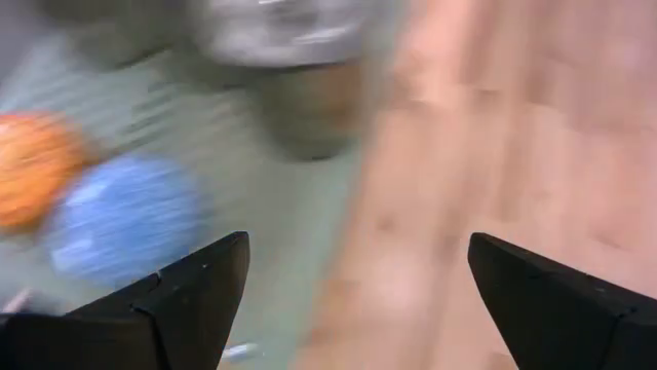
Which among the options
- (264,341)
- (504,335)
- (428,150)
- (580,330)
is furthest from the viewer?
(428,150)

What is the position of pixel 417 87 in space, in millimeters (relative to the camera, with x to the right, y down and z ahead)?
(110, -128, 424)

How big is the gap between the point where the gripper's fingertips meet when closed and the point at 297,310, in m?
0.248

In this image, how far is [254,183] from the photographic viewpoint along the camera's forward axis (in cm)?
37.6

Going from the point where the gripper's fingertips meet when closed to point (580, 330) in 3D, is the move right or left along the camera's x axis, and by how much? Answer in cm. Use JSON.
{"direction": "right", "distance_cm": 3.9}

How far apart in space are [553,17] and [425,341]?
0.471 metres

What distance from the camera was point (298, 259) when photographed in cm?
34.8

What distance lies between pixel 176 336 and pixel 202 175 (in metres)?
0.335

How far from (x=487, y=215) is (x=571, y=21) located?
32.8cm

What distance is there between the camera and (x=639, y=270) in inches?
13.72

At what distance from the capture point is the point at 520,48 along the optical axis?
457 mm

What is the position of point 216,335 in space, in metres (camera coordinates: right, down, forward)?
(-0.029, 0.037, 0.084)

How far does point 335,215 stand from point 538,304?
29.2 cm

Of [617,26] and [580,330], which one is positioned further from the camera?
[617,26]

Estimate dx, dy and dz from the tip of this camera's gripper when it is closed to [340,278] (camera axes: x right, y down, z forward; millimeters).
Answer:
(-1, 73, 232)

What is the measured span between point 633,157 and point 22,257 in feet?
2.282

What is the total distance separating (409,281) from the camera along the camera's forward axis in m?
0.342

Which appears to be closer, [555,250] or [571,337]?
[571,337]

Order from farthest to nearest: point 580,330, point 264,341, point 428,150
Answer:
point 428,150
point 264,341
point 580,330

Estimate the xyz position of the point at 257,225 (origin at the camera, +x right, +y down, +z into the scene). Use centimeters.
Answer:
(-8.0, 4.0, 35.9)

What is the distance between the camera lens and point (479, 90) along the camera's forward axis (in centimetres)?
43.1

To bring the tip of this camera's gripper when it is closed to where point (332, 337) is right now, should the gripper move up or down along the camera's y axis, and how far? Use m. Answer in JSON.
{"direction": "down", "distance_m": 0.126}

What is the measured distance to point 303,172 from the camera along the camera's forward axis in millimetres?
381

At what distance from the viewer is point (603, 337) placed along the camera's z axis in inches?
2.38

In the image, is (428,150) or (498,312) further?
(428,150)

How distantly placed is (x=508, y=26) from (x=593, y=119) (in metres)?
0.170

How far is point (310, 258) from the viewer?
34.8cm
